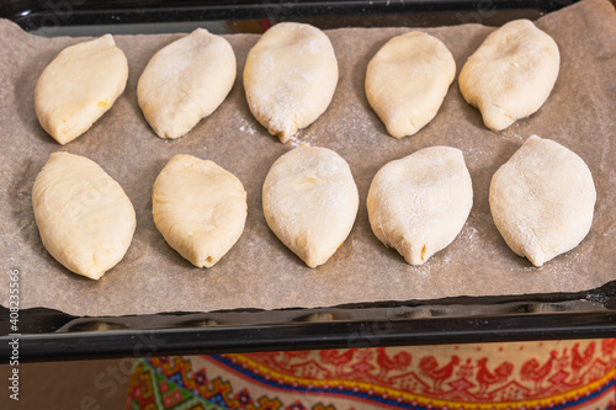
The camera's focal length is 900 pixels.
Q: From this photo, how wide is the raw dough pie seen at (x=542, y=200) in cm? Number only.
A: 7.4
